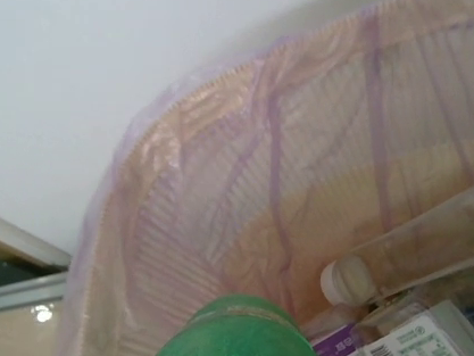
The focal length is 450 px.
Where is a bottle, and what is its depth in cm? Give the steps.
Position in the image: (455, 236)
Edges: (416, 218), (445, 274)
Size in the image = sqrt((445 - 416)^2 + (274 - 218)^2) = 63 px
True size: about 3.9 cm
Distance = focal length * true size / size in the image = 450 * 3.9 / 63 = 27.9 cm
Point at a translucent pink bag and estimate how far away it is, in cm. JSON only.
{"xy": [273, 162], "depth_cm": 25.2}
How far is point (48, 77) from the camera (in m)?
0.420
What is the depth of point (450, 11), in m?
0.181
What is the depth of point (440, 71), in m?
0.201
